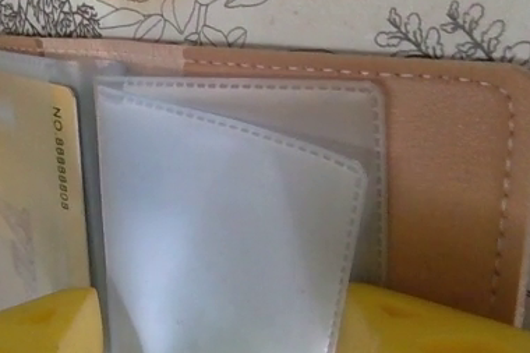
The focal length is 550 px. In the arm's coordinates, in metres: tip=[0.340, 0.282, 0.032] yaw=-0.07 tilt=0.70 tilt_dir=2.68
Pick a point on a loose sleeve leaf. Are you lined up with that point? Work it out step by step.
Loose sleeve leaf: at (235, 243)
Going straight down, the gripper lands at: (261, 278)
Gap right in the image ~ -0.005 m
Gap up in the image ~ 0.006 m
Image right, in the arm's axes = (cos(yaw), sin(yaw)) = (cos(-0.07), sin(-0.07)) = (0.998, -0.070)
Image up, in the arm's axes = (-sin(yaw), cos(yaw)) = (0.070, 0.998)
Move = gap right * image right + gap up * image up = -0.005 * (0.998, -0.070) + 0.006 * (0.070, 0.998) = (-0.005, 0.006) m
Goal = tip + move = (0.340, 0.282) + (-0.005, 0.006) = (0.335, 0.288) m
Distance to move = sqrt((-0.005)**2 + 0.006**2) = 0.008 m
Lined up (within 0.02 m)? 0.008 < 0.02, so yes
